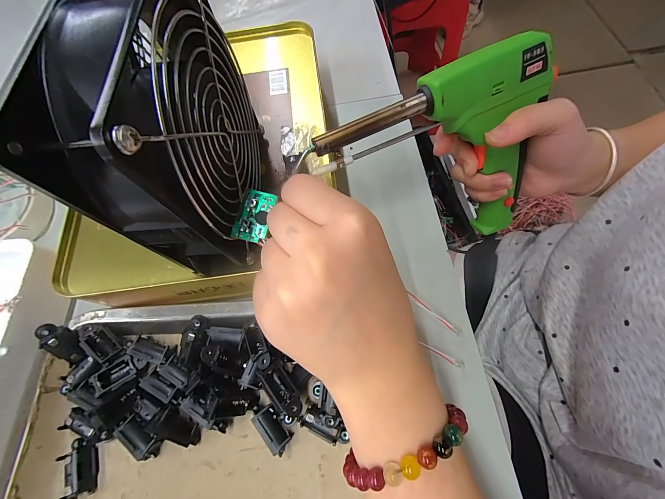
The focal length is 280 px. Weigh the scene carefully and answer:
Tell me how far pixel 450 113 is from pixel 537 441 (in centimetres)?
35.1

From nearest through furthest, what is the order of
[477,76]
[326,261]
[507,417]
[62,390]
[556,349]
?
[326,261]
[477,76]
[62,390]
[556,349]
[507,417]

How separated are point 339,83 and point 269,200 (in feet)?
0.736

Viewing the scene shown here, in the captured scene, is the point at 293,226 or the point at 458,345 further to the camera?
the point at 458,345

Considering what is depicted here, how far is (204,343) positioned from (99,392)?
7.9 cm

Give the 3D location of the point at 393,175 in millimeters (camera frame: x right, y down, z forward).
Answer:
(55, -68, 258)

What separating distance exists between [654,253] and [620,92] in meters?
1.672

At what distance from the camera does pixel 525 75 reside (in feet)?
0.612

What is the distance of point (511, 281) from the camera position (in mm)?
372

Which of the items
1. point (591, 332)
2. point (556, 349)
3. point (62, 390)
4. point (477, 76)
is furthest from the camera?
point (556, 349)

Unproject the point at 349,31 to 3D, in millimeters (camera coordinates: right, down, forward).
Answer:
(21, -270, 350)

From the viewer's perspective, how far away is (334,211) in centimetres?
11.8

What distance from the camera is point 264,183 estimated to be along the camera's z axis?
8.36 inches

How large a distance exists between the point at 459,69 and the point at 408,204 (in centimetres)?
10.6

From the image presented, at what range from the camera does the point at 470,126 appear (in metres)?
0.199

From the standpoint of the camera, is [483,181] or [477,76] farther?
[483,181]

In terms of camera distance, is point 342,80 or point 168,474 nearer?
point 168,474

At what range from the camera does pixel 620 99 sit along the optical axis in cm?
127.6

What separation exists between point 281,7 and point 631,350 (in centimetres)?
50.5

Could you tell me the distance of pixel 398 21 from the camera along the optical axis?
0.792m

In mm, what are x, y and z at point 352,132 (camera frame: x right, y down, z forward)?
(13, -78, 188)

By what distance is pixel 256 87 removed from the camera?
24.9cm

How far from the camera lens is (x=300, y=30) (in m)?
0.271
